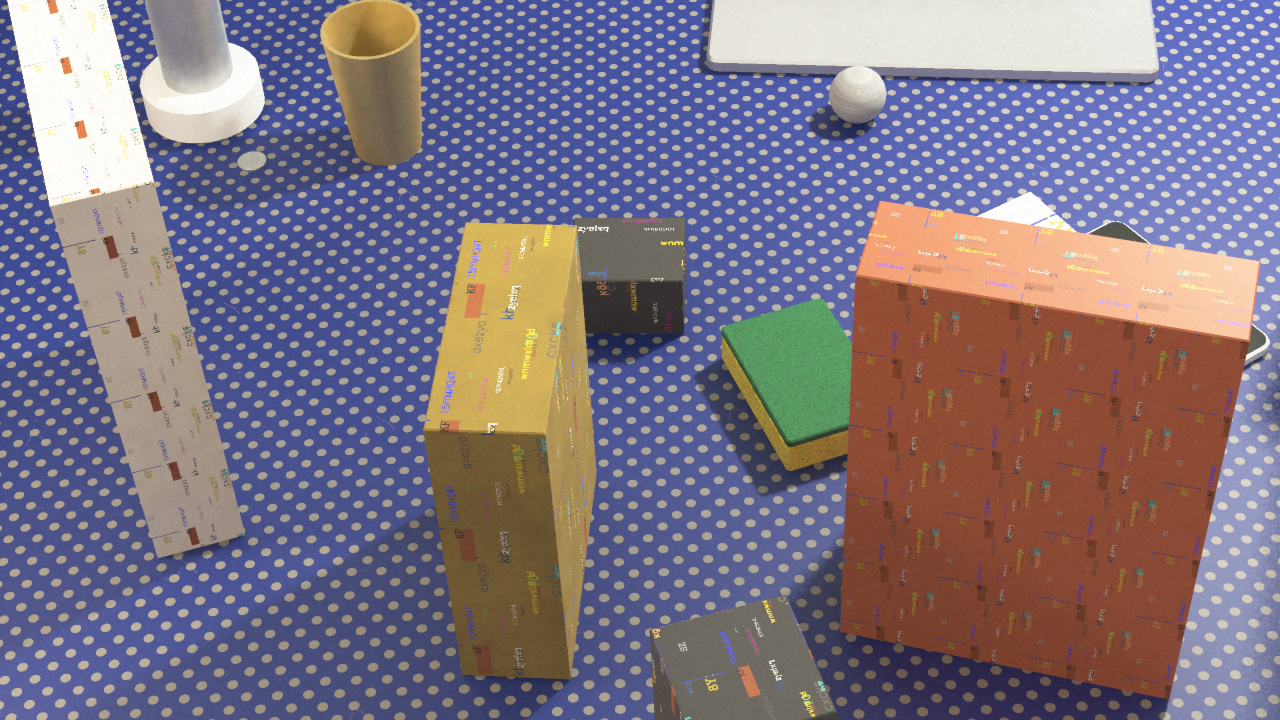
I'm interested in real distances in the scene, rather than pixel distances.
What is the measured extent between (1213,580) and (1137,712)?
110 millimetres

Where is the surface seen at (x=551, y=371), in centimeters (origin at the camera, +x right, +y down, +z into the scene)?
(-4.6, 0.6, 113.7)

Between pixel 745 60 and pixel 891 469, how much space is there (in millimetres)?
554

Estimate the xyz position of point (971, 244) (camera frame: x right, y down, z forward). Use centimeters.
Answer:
(16.4, -5.7, 108.1)

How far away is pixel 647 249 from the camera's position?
4.711 ft

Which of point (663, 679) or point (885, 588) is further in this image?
point (885, 588)

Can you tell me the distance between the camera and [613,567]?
1312mm

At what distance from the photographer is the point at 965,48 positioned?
5.359 feet

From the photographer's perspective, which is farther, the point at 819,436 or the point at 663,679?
the point at 819,436

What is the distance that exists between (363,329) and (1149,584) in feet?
1.847

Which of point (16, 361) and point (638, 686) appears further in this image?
point (16, 361)

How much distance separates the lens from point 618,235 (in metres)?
1.447

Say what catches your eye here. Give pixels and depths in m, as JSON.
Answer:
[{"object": "box", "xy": [1036, 441], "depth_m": 1.114}]

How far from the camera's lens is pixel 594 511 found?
134.3cm

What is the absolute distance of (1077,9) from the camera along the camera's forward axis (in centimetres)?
166.2

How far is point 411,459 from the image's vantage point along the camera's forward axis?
4.527ft

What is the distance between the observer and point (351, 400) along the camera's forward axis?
141.8 cm

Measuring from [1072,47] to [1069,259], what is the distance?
0.599 meters
